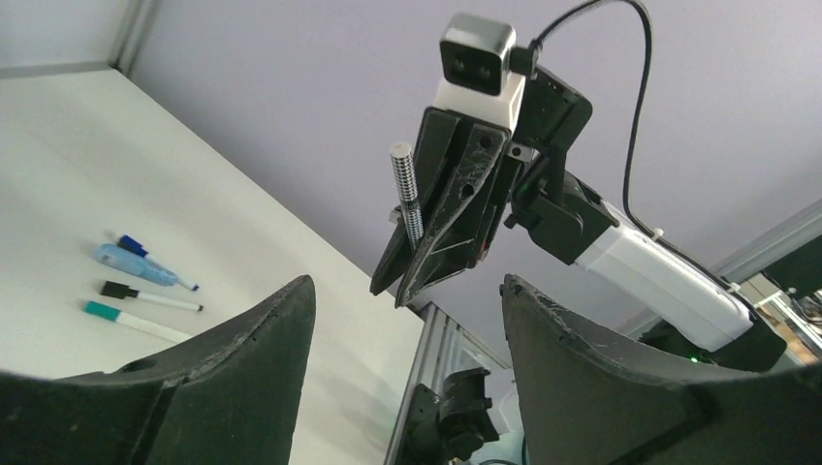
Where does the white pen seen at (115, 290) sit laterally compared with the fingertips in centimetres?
32.2 left

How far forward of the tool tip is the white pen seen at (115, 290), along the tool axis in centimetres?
15.9

